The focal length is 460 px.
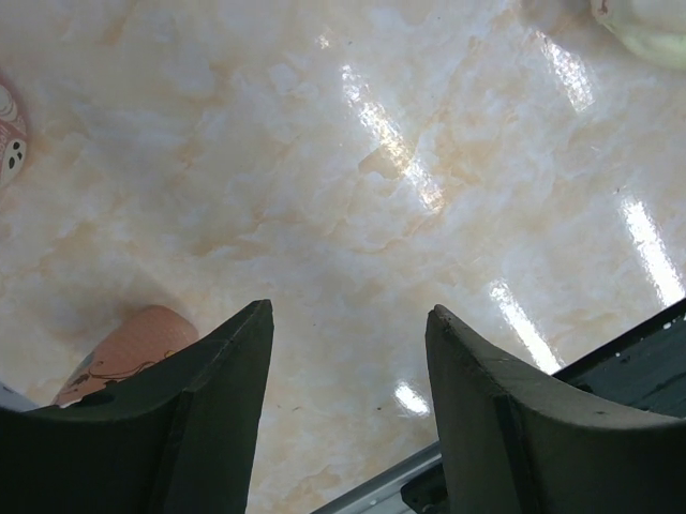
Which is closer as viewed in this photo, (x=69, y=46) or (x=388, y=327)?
(x=69, y=46)

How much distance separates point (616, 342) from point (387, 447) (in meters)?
0.215

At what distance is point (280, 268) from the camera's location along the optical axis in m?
0.319

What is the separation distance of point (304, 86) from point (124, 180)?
12.4 cm

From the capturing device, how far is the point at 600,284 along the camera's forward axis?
35.1cm

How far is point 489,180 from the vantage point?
30.4 cm

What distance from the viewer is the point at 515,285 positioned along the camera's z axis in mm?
345

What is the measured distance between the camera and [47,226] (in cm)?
29.1

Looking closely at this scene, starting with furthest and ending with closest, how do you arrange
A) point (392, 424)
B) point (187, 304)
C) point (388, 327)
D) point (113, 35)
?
point (392, 424) → point (388, 327) → point (187, 304) → point (113, 35)

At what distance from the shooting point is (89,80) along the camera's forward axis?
0.838 ft

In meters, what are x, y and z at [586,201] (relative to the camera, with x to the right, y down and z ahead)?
(0.169, -0.038, 0.318)

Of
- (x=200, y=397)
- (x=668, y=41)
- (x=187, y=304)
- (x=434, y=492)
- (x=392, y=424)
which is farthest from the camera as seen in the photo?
(x=434, y=492)

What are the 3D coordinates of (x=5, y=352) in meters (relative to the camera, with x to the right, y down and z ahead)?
(-0.242, 0.069, 0.330)

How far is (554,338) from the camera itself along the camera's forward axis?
0.372 metres

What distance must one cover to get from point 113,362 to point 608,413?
248 mm

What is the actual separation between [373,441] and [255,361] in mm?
317

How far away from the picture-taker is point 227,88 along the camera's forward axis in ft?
0.866

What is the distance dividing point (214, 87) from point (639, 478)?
0.878 feet

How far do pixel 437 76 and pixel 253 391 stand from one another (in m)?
0.222

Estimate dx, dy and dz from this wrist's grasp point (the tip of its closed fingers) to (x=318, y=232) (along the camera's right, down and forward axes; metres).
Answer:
(-0.017, -0.035, 0.161)

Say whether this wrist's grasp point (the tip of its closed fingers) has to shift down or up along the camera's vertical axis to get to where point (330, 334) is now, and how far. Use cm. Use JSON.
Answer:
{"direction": "down", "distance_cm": 3.9}

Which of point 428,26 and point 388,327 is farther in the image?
point 388,327

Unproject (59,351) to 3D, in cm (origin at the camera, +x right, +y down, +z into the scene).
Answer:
(-20.5, 6.9, 33.4)

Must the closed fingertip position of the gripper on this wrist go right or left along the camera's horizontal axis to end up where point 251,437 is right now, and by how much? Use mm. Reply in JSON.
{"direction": "left", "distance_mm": 24}

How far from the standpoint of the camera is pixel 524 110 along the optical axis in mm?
285

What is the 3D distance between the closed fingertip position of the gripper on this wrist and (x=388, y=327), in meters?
0.207
